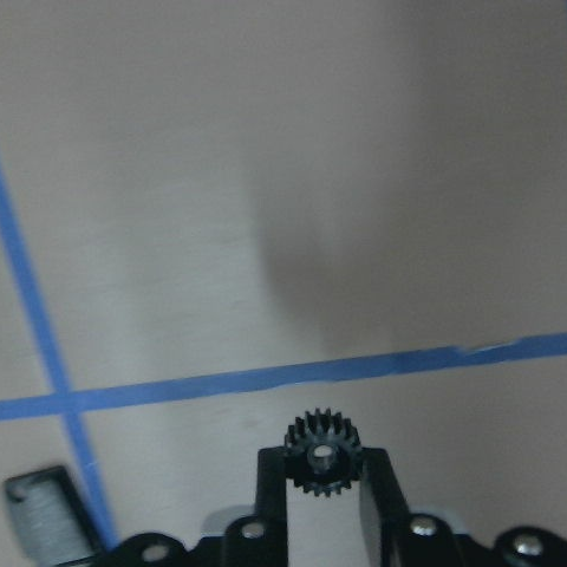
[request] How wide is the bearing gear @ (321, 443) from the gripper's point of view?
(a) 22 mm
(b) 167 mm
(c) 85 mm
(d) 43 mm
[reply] (a)
